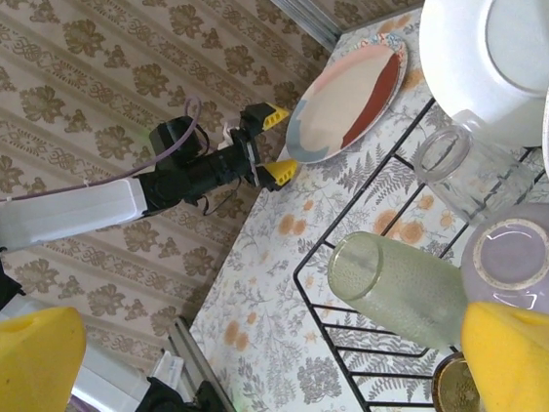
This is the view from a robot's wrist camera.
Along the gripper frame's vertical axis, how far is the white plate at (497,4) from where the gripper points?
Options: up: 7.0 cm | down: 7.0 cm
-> up: 7.0 cm
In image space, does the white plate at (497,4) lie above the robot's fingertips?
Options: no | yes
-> yes
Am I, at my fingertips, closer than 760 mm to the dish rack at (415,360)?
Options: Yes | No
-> Yes
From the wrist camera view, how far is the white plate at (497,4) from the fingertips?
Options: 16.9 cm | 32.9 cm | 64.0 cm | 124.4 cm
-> 32.9 cm
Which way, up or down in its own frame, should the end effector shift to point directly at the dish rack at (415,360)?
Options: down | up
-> down
